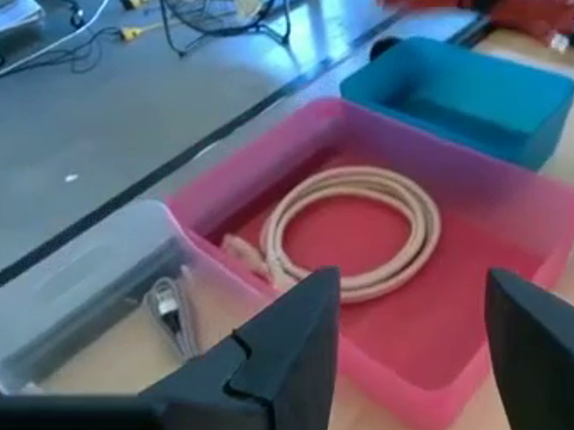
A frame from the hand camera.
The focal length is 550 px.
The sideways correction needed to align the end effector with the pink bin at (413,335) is 2.6 centimetres to the right.
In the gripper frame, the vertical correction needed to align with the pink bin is 16.5 centimetres down.
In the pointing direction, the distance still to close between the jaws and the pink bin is 22.7 centimetres.
